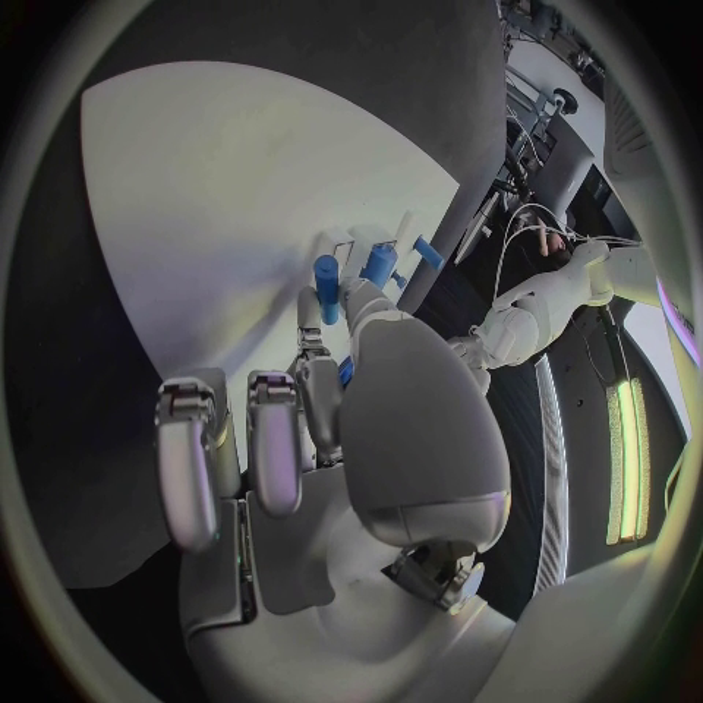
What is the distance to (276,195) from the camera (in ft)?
0.254

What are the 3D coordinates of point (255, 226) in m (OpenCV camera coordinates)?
(-0.042, -0.047, 0.080)

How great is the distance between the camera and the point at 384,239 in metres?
0.144

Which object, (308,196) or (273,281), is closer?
(308,196)

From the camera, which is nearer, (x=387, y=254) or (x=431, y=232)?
(x=387, y=254)

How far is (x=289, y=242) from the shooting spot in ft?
0.334

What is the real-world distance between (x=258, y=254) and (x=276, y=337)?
0.066 m

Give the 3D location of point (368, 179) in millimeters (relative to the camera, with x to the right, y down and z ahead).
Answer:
(15, -92, 112)

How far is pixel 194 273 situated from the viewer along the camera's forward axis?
0.069 metres

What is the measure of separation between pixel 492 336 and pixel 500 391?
5.623ft

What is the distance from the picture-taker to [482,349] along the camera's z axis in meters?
0.311

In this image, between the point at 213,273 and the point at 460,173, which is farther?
the point at 460,173

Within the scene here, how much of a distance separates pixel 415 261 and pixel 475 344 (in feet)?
0.552

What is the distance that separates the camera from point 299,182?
0.081 metres

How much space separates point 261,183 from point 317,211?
0.039 meters

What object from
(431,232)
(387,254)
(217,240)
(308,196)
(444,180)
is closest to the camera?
(217,240)

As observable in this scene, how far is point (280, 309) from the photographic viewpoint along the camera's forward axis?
0.434ft

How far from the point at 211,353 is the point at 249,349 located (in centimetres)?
3.0

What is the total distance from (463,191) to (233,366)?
16.53 inches

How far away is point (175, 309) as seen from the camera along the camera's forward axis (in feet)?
0.227

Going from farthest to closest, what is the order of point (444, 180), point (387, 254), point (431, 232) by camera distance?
point (431, 232), point (444, 180), point (387, 254)

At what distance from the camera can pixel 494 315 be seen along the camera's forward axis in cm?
31.1

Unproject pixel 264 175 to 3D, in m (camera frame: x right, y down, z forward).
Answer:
(-0.035, -0.060, 0.067)
